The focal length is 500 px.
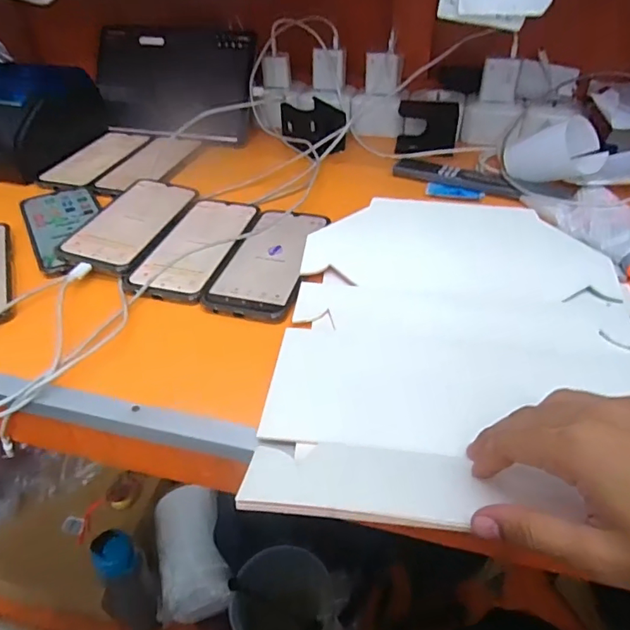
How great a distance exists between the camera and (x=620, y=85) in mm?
727

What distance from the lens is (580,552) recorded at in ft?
0.717

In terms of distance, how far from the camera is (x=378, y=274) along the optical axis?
46.2 cm

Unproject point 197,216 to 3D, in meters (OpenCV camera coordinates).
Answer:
(-0.129, -0.107, 0.546)

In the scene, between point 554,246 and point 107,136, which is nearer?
point 554,246

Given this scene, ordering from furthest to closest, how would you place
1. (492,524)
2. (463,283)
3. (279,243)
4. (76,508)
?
(76,508)
(279,243)
(463,283)
(492,524)

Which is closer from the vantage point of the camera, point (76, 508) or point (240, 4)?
point (240, 4)

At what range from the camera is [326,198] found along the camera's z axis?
60.2cm

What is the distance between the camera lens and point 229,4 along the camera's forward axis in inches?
27.92

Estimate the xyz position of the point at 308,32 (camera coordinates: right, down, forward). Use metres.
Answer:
(-0.009, -0.402, 0.712)

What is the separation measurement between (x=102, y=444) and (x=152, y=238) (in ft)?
0.712

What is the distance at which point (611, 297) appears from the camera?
0.435m

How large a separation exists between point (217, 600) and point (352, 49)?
891mm

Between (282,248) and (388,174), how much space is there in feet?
0.724

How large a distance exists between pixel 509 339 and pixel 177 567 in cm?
70.1

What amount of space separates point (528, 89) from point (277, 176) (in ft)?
1.286

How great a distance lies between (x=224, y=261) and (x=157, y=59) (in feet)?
1.458

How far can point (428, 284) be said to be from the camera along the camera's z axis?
1.498 feet

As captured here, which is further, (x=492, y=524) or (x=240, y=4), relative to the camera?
(x=240, y=4)

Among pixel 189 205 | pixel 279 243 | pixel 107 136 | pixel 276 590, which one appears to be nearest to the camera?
pixel 279 243

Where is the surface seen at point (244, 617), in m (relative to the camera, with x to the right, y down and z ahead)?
(-0.113, 0.484, 0.799)

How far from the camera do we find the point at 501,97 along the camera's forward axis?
0.680 meters

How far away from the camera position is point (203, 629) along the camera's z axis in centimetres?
87.4
